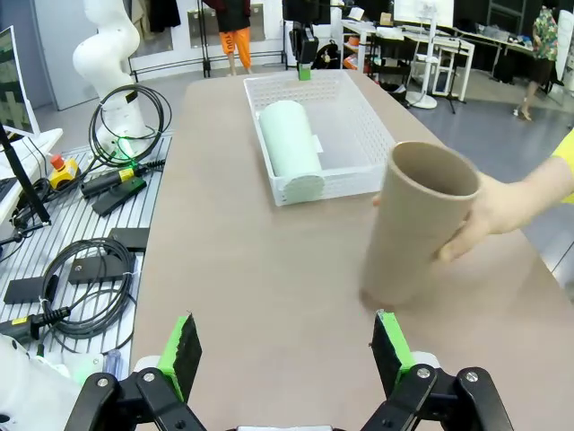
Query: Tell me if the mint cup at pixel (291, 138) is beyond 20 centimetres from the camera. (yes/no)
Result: yes
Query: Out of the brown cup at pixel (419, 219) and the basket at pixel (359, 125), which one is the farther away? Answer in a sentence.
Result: Of the brown cup at pixel (419, 219) and the basket at pixel (359, 125), the one sitting further away is the basket.
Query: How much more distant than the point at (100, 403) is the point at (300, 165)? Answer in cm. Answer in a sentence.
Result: Compared with the point at (100, 403), the point at (300, 165) is farther from the lens by 38.5 centimetres.
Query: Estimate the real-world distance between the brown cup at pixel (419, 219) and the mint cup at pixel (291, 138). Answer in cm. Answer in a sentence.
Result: distance from the brown cup at pixel (419, 219) to the mint cup at pixel (291, 138) is roughly 27.9 centimetres
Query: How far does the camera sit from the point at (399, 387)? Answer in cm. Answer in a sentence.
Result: As far as I can tell, the point at (399, 387) is 9.0 centimetres from the camera.
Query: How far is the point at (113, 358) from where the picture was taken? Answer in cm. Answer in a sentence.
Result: The estimated depth of the point at (113, 358) from the camera is 44.3 centimetres.
